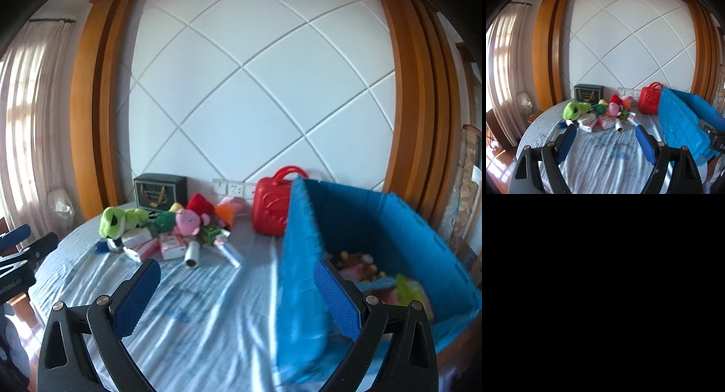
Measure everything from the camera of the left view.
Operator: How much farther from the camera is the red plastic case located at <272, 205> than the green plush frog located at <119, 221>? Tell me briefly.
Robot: Estimated 0.158 m.
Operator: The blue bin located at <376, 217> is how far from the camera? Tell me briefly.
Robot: About 0.561 m from the camera.
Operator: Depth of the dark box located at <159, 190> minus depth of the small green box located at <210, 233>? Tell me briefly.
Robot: 0.182 m farther.
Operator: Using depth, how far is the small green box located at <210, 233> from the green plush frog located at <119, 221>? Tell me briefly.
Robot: The distance is about 0.337 m.
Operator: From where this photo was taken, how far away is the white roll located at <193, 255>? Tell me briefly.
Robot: The depth is 0.591 m.
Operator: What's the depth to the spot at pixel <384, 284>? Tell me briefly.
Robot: It's about 0.320 m away.
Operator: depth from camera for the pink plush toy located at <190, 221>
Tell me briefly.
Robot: I'd say 0.649 m.
